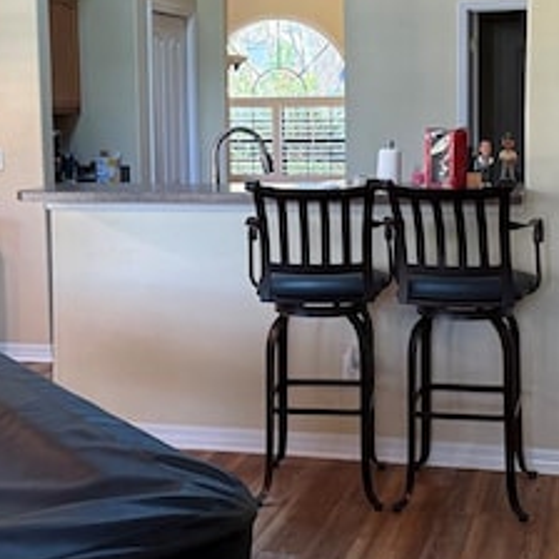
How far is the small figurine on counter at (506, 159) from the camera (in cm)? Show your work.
Edge pixels: (508, 133), (508, 185)
Physical size ≈ 19.3 cm
Size in the image = 185 - 133 = 52 px
Focal length ≈ 990 px
Depth = focal length · physical size / size in the image = 990 · 19.3 / 52 = 367.4 cm
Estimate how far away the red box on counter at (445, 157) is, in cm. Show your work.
Edge pixels: (445, 127), (445, 188)
Physical size ≈ 21.6 cm
Size in the image = 188 - 127 = 61 px
Depth = focal length · physical size / size in the image = 990 · 21.6 / 61 = 350.6 cm
